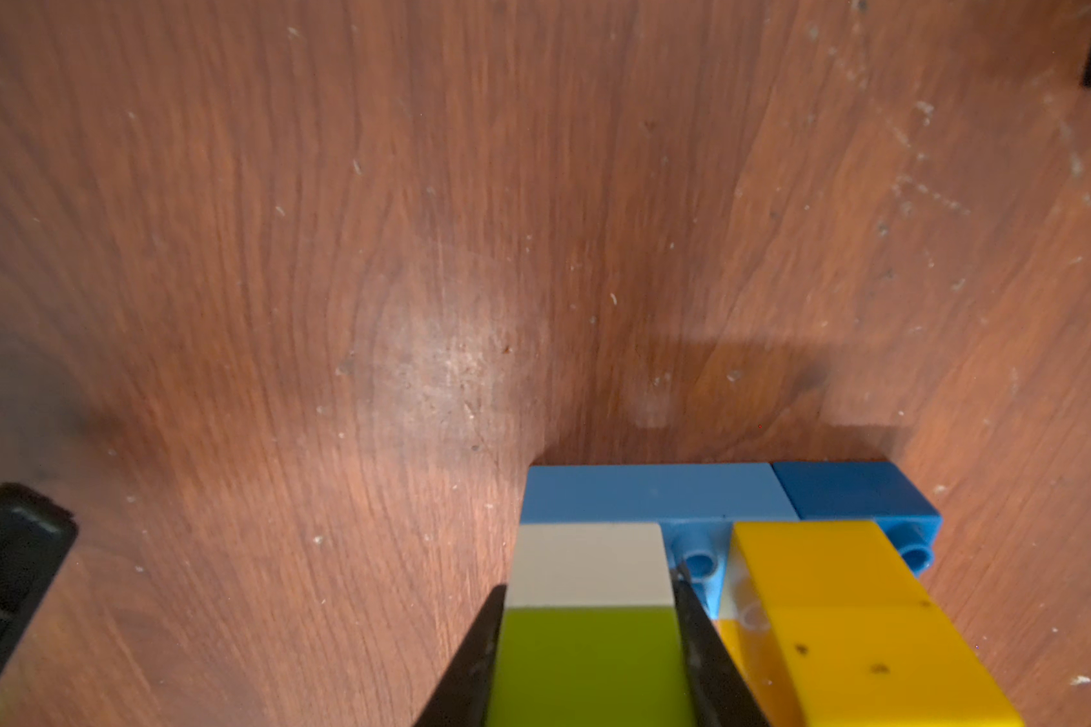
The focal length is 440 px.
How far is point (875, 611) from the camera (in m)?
0.077
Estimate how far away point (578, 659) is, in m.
0.071
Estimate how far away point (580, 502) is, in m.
0.101
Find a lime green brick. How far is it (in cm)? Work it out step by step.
Position in the image: (589, 675)
Edge pixels: (493, 682), (686, 682)
Size in pixels = 686 - 493 = 193 px
True size ≈ 3.0 cm
Depth = focal length · true size / size in pixels = 440 · 3.0 / 193 = 6.8 cm
